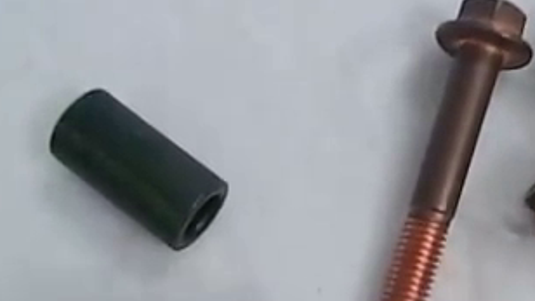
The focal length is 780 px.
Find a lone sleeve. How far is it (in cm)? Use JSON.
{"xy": [139, 167], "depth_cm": 16.4}
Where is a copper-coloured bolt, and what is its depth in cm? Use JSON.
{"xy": [457, 167], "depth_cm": 17.0}
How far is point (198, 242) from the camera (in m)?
0.176
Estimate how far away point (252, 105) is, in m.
0.182
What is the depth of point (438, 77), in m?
0.182
